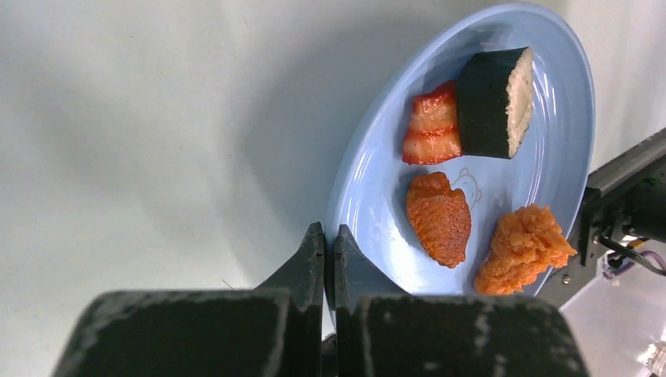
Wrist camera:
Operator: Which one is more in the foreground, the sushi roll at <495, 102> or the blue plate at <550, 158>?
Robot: The sushi roll is closer to the camera.
